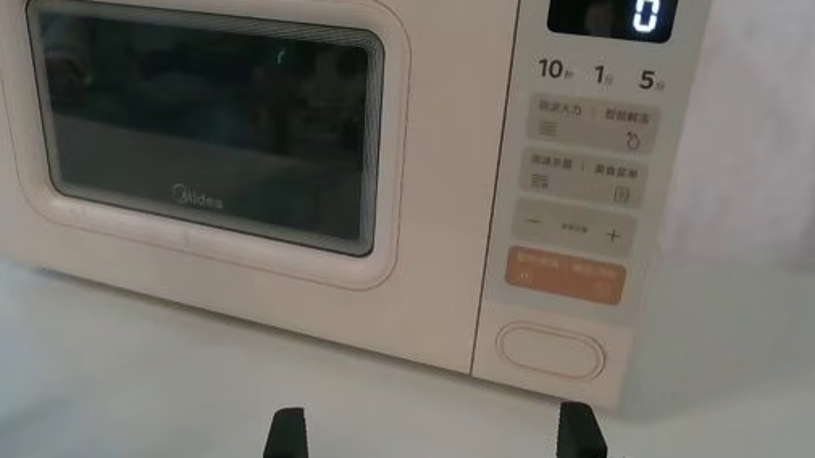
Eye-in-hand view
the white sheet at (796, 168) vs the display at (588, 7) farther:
the white sheet
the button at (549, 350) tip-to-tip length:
5.6 cm
